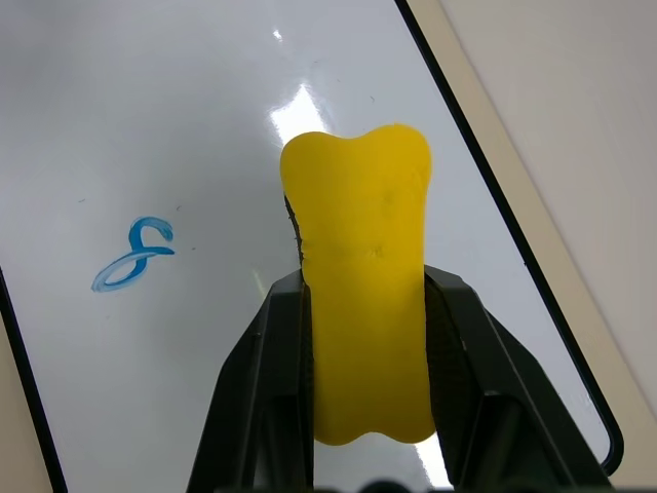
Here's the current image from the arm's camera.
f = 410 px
Question: How far from the camera would you say the eraser at (360,276) is? Use a full sentence.
Answer: The eraser at (360,276) appears at a camera distance of 9 cm.

Question: I'd like the distance from the camera to the surface at (436,370). Use a full sentence.
Answer: In this image, the depth of the surface at (436,370) is roughly 8 cm.

Question: Please report the distance between the lens and the surface at (469,249). Use a full sentence.
Answer: From the viewpoint of this photo, the surface at (469,249) is 14 cm away.

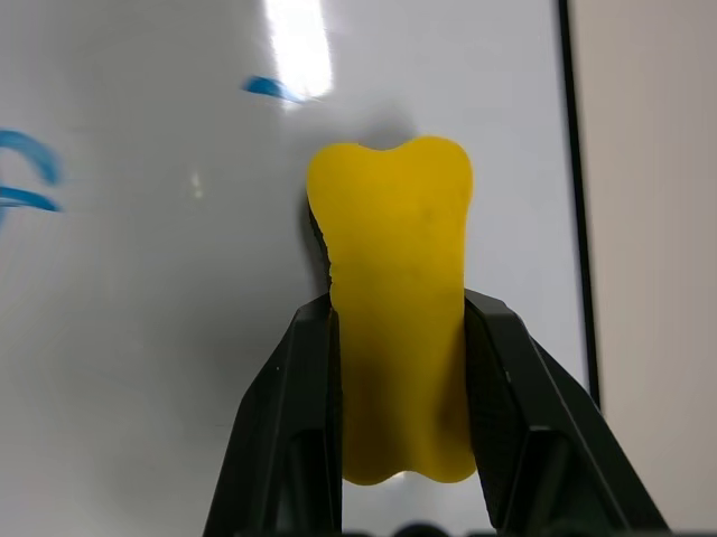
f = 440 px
Question: How far from the camera would you say the eraser at (394,337) is? Use a full sentence.
Answer: The eraser at (394,337) appears at a camera distance of 8 cm.

Question: I'd like the distance from the camera to the short blue stroke at (273,87). Use a full sentence.
Answer: In this image, the depth of the short blue stroke at (273,87) is roughly 10 cm.

Question: Please report the distance between the lens and the surface at (259,292). Use a full sentence.
Answer: From the viewpoint of this photo, the surface at (259,292) is 10 cm away.

